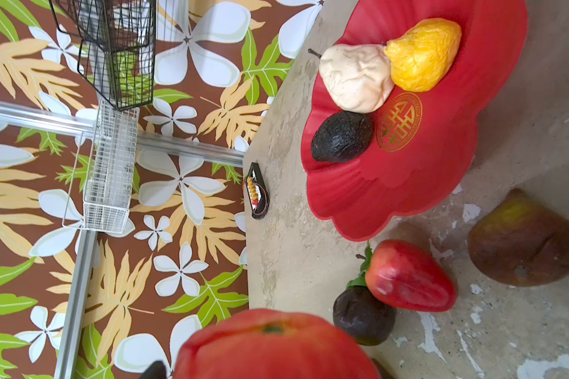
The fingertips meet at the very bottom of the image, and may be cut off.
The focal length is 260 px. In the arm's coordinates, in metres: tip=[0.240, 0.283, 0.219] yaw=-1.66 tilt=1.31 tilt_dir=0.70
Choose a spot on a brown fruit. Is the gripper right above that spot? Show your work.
Brown fruit: pixel (526, 245)
Where the gripper would land: (561, 344)
Error right in the image ≈ 0.015 m (measured in the arm's xy plane; from this camera angle, the point appears left of the landing spot)
Error up in the image ≈ 0.055 m
Image right, in the arm's axes = (cos(yaw), sin(yaw)) = (cos(-1.66), sin(-1.66)) = (-0.089, -0.996)
Image up, in the arm's axes = (-sin(yaw), cos(yaw)) = (0.996, -0.089)
Move = error right · image right + error up · image up = 0.015 · (-0.089, -0.996) + 0.055 · (0.996, -0.089) = (0.053, -0.020) m
Target = tip + move = (0.240, 0.283) + (0.053, -0.020) = (0.293, 0.263) m
Length of the move = √(0.053² + (-0.020)²) = 0.057 m
Lined up (within 0.02 m)? 0.057 ≥ 0.02, so no
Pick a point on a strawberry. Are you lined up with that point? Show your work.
Strawberry: pixel (411, 278)
Where the gripper would land: (561, 344)
Error right in the image ≈ -0.067 m
Error up in the image ≈ 0.045 m
Image right, in the arm's axes = (cos(yaw), sin(yaw)) = (cos(-1.66), sin(-1.66)) = (-0.089, -0.996)
Image up, in the arm's axes = (-sin(yaw), cos(yaw)) = (0.996, -0.089)
Move = error right · image right + error up · image up = -0.067 · (-0.089, -0.996) + 0.045 · (0.996, -0.089) = (0.051, 0.063) m
Target = tip + move = (0.240, 0.283) + (0.051, 0.063) = (0.291, 0.346) m
Length of the move = √(0.051² + 0.063²) = 0.081 m
Lined up (within 0.02 m)? 0.081 ≥ 0.02, so no
